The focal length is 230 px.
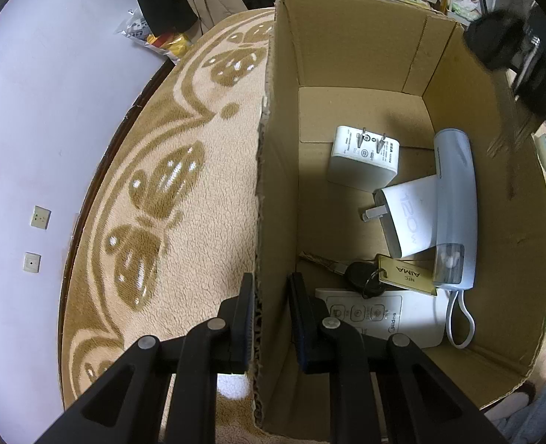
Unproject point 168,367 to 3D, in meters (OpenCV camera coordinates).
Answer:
(-0.036, 0.051, 0.062)

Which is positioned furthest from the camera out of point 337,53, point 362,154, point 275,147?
point 337,53

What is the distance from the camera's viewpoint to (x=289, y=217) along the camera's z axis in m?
0.132

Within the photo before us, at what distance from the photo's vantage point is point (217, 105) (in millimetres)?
240

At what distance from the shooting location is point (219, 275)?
186 millimetres

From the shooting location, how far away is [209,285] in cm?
18.6

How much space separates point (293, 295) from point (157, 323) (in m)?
0.167

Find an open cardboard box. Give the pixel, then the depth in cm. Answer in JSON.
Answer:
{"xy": [352, 50], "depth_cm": 14.4}

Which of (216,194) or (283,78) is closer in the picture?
(283,78)

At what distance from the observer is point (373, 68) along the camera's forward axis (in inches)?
6.26

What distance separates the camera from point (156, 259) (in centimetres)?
20.8

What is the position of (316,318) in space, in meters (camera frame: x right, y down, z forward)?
(0.018, 0.039, 0.085)

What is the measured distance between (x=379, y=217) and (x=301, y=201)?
2.43 inches

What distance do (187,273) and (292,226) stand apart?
111 millimetres

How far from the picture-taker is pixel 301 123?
19.1 centimetres

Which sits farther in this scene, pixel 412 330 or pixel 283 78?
pixel 412 330

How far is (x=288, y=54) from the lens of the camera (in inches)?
4.88

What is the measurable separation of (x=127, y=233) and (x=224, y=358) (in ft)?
0.740
